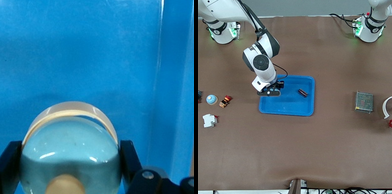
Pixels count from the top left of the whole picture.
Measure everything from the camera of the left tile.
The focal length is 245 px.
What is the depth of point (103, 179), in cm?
12.4
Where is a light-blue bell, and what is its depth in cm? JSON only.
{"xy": [71, 161], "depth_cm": 12.1}
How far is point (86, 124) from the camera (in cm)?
13.3
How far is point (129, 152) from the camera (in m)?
0.137
